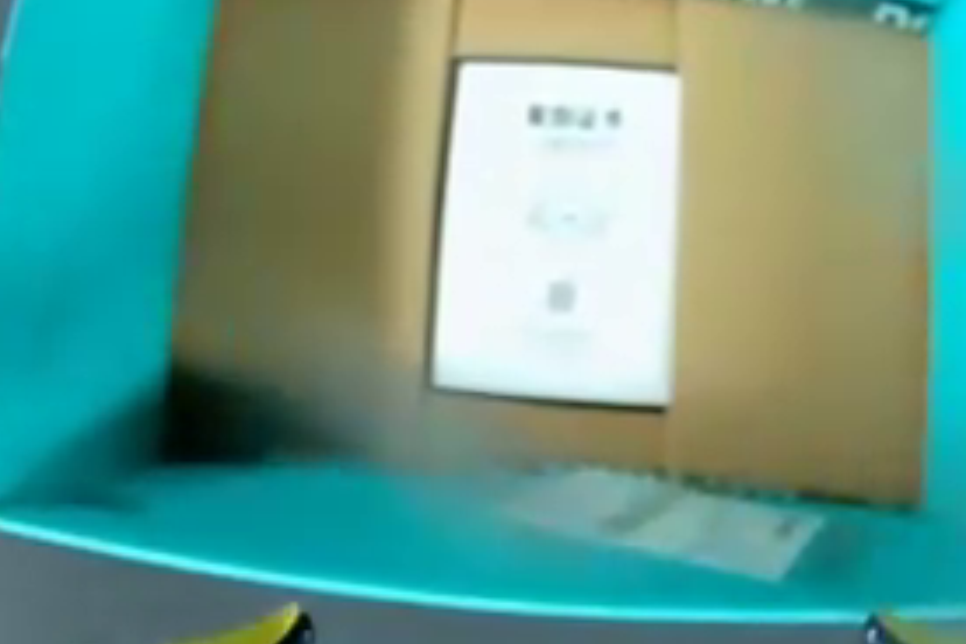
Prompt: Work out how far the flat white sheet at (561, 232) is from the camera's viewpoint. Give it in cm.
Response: About 34.4 centimeters

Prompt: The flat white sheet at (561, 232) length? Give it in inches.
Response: About 6.4 inches

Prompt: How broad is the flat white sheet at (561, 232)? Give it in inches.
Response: About 4.4 inches

